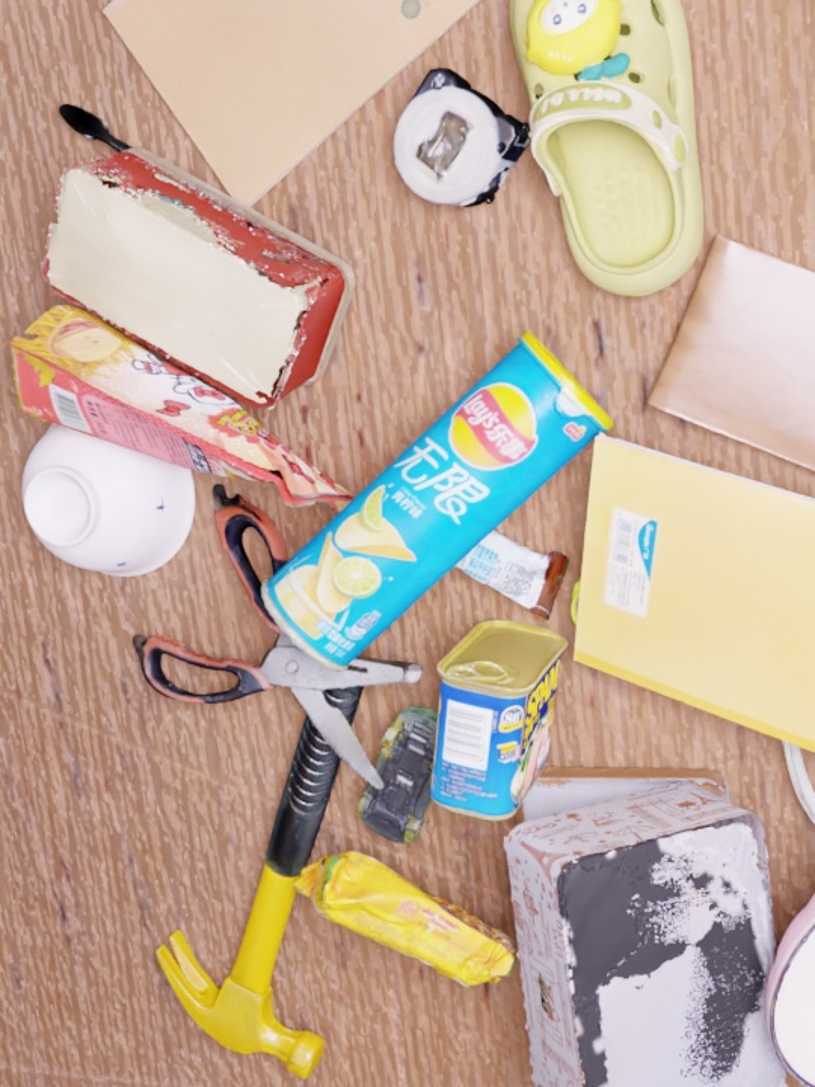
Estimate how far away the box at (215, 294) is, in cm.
80.5
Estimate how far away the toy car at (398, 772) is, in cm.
86.7
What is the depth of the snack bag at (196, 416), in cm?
81.6
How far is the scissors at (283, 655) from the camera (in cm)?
86.6
